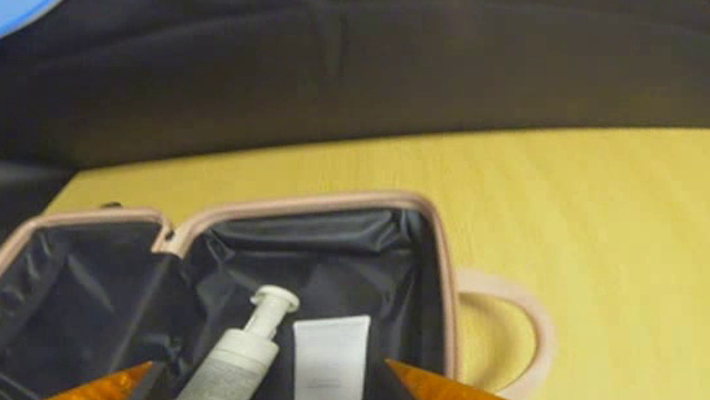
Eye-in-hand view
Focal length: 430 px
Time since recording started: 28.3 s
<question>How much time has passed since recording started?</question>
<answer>28.3 seconds have passed since recording started.</answer>
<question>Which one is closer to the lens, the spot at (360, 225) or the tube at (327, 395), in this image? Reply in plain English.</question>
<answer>Between the spot at (360, 225) and the tube at (327, 395), the one closer to the camera is the tube at (327, 395).</answer>
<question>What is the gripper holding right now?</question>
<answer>Nothing that can be seen</answer>
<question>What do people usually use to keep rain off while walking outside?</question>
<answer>An umbrella</answer>
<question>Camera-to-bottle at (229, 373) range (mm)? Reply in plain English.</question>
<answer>The distance from the camera to the bottle at (229, 373) is 246 mm.</answer>
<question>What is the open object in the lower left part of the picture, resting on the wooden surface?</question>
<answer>It is a small open case with a pink rim and a black lining.</answer>
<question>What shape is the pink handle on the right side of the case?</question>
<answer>The handle is a curved loop, like a rounded arch.</answer>
